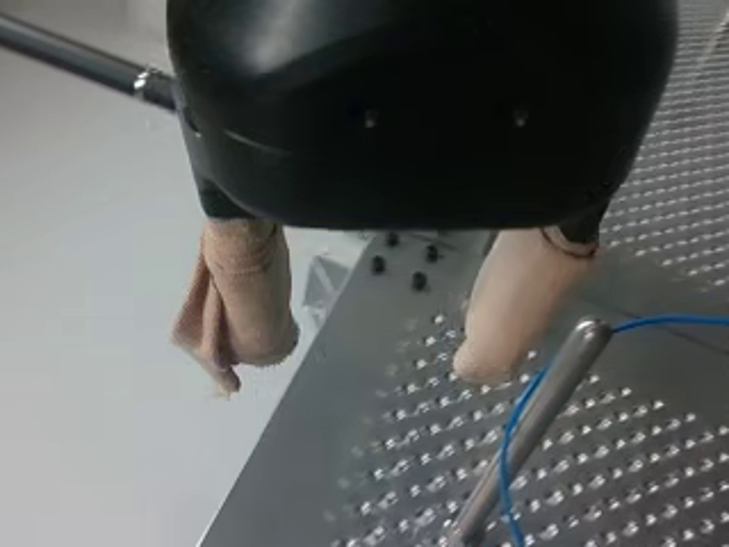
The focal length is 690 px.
* **line length pixel (x=26, y=256) to pixel (x=96, y=71) (inches):** 32.5
* **distance from camera to pixel (x=144, y=495) (inches):** 41.1
* **pixel (x=26, y=256) depth (from camera) (inches):** 52.2
